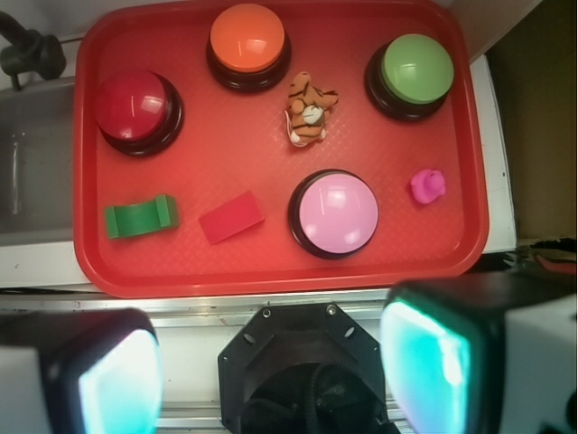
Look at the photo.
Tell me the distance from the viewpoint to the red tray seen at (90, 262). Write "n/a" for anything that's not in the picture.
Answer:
Approximately 27.8 cm.
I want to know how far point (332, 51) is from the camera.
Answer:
Approximately 30.3 cm.
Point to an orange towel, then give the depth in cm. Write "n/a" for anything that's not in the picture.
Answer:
n/a
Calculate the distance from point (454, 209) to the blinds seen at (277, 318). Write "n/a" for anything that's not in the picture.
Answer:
n/a
